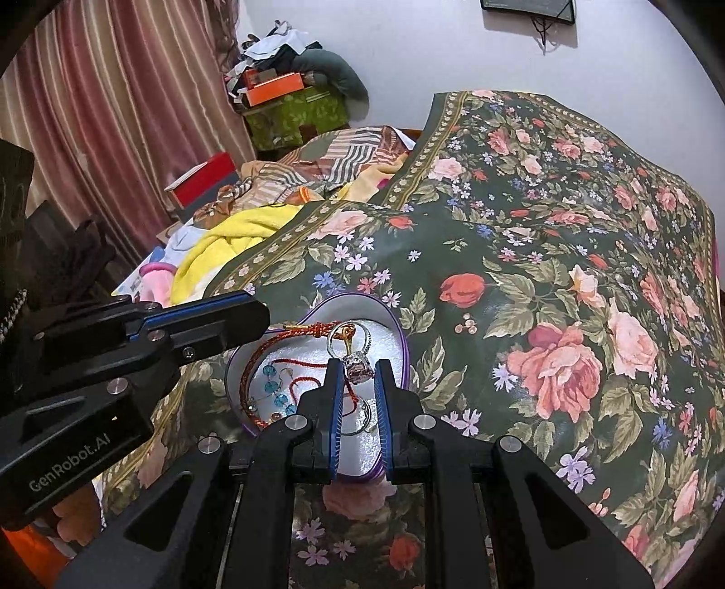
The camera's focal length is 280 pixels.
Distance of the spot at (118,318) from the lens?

approx. 3.7in

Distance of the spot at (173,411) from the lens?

approx. 7.4in

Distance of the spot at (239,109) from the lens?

approx. 47.3in

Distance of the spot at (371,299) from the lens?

approx. 6.0in

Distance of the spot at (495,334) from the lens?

approx. 5.5in

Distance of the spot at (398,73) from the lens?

approx. 41.7in

